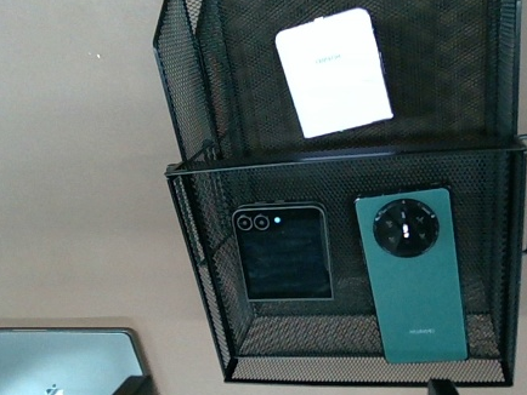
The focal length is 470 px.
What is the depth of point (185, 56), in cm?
36.1
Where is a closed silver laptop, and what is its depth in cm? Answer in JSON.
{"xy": [43, 382], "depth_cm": 67.0}
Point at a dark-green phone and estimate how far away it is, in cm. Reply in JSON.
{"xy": [411, 275], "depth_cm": 35.2}
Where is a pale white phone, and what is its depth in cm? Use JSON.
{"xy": [333, 72], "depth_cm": 35.9}
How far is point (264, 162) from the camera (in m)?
0.320
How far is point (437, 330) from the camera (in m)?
0.370
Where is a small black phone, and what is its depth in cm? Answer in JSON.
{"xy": [282, 253], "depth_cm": 36.7}
